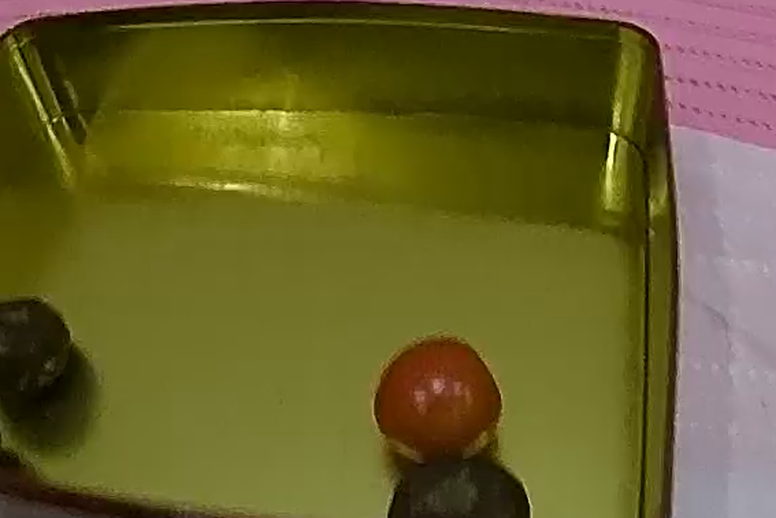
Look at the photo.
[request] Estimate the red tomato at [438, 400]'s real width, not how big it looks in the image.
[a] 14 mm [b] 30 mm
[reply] [b] 30 mm
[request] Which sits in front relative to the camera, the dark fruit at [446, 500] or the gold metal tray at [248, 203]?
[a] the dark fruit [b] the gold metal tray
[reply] [a] the dark fruit
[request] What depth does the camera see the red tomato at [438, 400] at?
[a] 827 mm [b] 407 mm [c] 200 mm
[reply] [c] 200 mm
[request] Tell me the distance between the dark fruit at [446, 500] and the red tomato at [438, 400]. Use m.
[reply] 0.025 m
